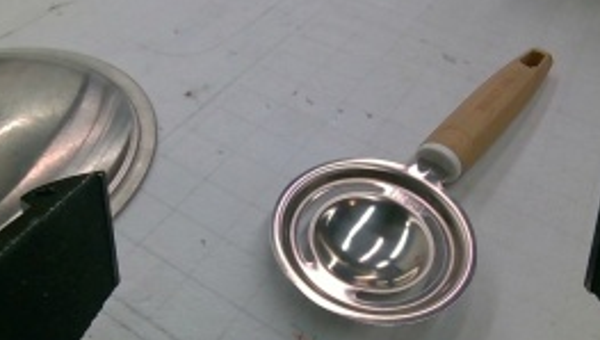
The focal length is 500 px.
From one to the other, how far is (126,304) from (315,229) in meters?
0.07

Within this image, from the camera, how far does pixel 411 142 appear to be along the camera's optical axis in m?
0.23

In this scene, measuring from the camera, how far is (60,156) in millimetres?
199

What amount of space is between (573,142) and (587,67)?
2.99 inches

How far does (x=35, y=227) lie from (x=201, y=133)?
15.8 centimetres

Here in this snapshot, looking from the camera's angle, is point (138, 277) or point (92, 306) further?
point (138, 277)

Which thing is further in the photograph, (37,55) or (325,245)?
(37,55)

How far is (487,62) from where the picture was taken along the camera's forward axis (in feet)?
0.93

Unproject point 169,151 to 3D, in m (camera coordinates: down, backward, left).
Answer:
(-0.008, -0.215, 0.056)

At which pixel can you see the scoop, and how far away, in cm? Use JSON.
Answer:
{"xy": [388, 222], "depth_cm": 18.6}

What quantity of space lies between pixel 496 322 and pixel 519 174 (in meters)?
0.08

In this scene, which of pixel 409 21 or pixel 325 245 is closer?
pixel 325 245

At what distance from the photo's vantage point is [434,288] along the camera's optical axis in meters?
0.17

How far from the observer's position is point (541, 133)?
0.24 metres

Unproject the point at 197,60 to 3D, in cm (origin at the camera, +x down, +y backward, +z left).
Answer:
(-5.8, -26.3, 5.5)

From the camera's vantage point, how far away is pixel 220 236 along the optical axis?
0.19m

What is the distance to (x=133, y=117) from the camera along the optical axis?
0.22 m

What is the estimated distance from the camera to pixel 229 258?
7.06 inches
